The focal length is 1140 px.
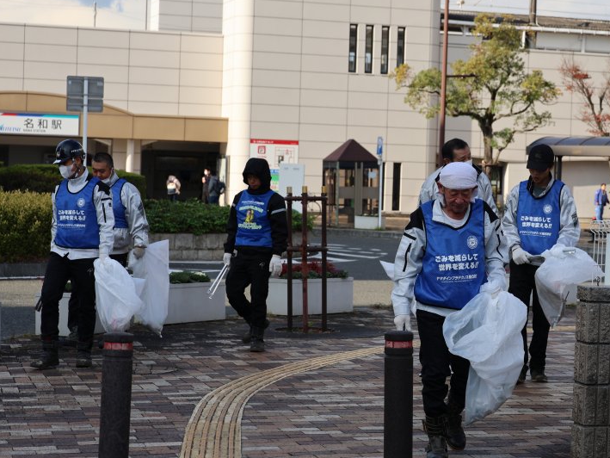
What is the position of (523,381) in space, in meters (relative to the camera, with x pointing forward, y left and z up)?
(9.19, -1.77, -1.24)

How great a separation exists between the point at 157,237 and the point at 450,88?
23.1 m

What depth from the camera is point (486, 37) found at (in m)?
42.7

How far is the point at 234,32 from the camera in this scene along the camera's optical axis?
4940cm

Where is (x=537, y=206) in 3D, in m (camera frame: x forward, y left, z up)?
(8.95, -1.84, 0.18)

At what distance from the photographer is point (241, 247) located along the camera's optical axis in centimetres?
1054

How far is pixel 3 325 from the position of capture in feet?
38.6

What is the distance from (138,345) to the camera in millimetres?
10779

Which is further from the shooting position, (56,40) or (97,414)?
(56,40)

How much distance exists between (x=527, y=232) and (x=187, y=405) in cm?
303

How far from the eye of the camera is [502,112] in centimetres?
5259

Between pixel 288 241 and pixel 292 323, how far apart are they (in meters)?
1.30

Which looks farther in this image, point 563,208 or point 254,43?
point 254,43

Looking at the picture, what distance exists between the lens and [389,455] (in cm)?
466

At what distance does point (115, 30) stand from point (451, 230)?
45381 mm

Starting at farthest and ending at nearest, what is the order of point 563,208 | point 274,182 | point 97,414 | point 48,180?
point 274,182 > point 48,180 > point 563,208 > point 97,414

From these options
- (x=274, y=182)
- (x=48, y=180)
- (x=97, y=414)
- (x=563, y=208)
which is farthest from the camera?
(x=274, y=182)

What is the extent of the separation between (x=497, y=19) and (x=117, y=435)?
2122 inches

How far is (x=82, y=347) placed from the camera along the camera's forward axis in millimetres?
9526

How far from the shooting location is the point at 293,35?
49122 mm

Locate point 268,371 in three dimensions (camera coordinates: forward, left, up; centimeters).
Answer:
(946, 30, -118)

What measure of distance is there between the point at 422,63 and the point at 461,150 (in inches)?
1673

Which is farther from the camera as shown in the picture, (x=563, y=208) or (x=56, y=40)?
(x=56, y=40)
